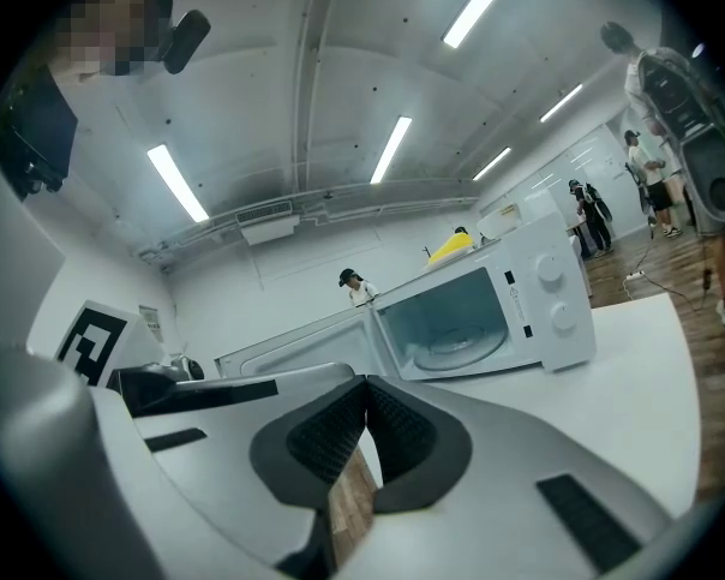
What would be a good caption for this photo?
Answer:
A gripper's view of a busy white room with an open appliance on a table and people in the background.
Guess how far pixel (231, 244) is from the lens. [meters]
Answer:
3.19 meters.
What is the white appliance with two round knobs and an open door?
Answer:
It is a microwave oven.
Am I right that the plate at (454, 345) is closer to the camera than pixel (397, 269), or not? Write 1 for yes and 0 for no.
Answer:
1
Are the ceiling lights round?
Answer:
No, the ceiling lights are long and straight.
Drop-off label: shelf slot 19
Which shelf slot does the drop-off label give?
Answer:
The label gives shelf slot 19.
